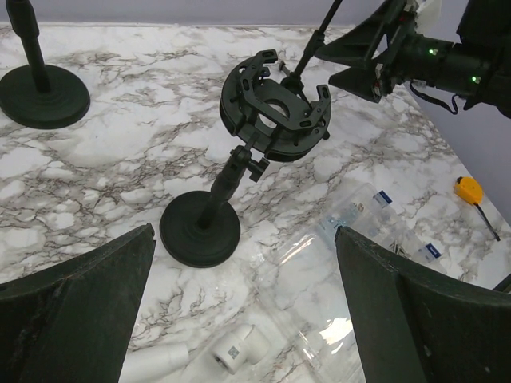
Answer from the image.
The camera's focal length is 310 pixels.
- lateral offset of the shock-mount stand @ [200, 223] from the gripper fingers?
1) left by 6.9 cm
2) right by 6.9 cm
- 1
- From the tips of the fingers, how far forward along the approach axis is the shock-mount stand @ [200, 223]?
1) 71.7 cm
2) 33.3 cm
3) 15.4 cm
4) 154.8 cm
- 3
